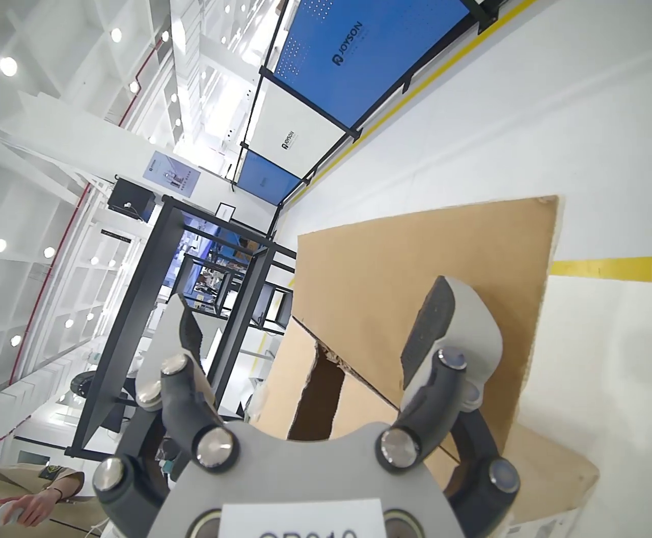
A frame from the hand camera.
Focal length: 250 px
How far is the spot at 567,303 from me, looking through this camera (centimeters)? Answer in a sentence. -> The spot at 567,303 sits about 20.8cm away.
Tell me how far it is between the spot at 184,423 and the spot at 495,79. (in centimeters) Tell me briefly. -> Somewhere around 185.6cm.
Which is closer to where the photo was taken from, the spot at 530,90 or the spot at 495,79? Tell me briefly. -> The spot at 530,90, it seems.
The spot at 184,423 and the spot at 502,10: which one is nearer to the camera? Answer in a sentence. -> The spot at 184,423 is closest.
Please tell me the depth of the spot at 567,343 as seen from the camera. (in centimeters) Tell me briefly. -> Somewhere near 19.9cm.
